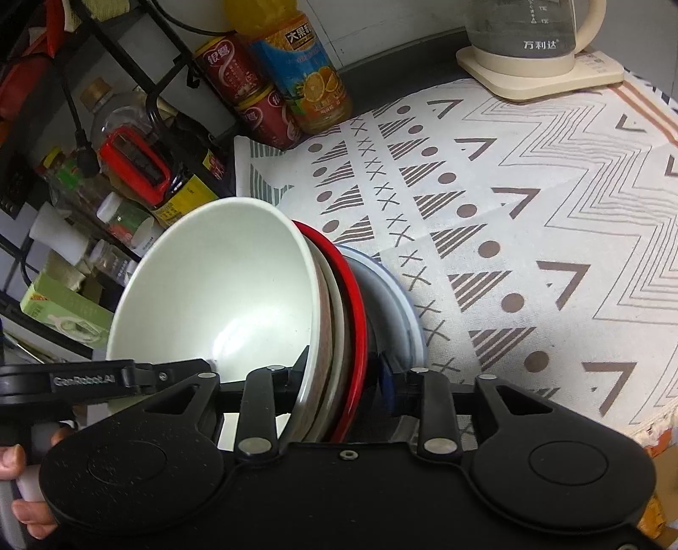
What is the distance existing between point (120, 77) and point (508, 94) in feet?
1.705

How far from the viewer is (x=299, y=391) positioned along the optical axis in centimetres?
9.5

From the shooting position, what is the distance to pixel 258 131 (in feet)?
1.301

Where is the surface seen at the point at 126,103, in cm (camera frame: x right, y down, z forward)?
(-22.7, -18.0, 22.4)

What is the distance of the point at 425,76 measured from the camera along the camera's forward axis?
37.6 centimetres

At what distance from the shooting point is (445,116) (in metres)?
0.323

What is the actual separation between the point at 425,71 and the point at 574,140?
247mm

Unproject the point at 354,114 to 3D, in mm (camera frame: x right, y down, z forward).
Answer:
(9, -227, 392)

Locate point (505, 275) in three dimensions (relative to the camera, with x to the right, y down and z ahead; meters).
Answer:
(0.118, -0.003, 0.217)

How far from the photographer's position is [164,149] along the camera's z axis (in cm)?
27.2

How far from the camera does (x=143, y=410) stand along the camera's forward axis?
0.202ft

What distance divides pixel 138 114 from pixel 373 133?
275 millimetres

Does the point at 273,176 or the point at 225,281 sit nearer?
the point at 225,281

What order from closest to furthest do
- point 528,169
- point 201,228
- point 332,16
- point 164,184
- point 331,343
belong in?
point 331,343
point 201,228
point 528,169
point 164,184
point 332,16

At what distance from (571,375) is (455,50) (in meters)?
0.464

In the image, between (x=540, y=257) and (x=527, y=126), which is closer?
(x=540, y=257)

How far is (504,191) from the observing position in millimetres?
251

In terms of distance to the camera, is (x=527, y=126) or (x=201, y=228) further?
(x=527, y=126)

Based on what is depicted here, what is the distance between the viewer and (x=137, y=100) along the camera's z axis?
0.232 metres

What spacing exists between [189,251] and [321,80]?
0.298 m

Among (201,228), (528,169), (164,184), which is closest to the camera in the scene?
(201,228)

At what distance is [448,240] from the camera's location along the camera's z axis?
0.817 ft

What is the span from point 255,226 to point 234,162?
241 mm
